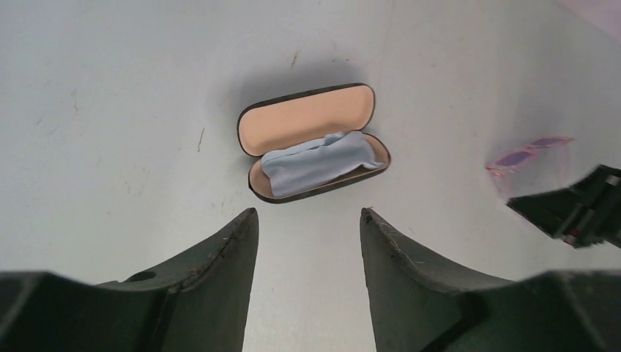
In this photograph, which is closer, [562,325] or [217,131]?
[562,325]

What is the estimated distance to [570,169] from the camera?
20.72 inches

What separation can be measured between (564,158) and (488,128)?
175 millimetres

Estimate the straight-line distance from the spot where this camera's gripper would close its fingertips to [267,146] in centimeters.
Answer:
21.0

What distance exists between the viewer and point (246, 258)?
11.7 cm

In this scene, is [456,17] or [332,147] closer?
[332,147]

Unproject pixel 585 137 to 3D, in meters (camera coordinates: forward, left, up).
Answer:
(0.540, -0.474, 0.069)

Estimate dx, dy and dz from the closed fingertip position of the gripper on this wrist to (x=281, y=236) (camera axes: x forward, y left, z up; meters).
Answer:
(0.207, 0.033, -0.049)

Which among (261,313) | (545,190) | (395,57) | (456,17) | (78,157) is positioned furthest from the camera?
(545,190)

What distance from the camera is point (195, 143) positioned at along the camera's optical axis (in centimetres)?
32.6

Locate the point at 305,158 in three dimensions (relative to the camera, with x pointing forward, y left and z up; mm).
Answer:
(355, 7, 21)

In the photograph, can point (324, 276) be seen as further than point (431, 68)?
No

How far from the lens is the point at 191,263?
0.271ft

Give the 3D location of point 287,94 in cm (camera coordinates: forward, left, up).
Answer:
(36.1, 2.8, 9.5)

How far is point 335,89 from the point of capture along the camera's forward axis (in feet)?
1.110

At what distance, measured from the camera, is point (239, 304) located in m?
0.106

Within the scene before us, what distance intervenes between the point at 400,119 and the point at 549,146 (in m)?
0.288

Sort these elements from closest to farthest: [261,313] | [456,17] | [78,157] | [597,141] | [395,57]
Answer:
[78,157] → [261,313] → [395,57] → [456,17] → [597,141]

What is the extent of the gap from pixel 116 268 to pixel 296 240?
0.182 meters

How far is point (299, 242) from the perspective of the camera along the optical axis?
36.3 centimetres

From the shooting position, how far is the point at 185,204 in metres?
0.322

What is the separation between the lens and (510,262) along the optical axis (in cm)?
47.6

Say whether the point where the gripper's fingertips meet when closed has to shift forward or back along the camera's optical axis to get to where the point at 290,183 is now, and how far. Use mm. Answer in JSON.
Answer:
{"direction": "forward", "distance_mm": 179}

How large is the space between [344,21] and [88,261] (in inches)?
14.99

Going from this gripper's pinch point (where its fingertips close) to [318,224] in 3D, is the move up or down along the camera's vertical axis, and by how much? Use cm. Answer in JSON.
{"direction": "down", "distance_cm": 3.7}

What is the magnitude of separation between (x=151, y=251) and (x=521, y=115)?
0.544 meters

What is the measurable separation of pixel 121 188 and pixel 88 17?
16.5 cm
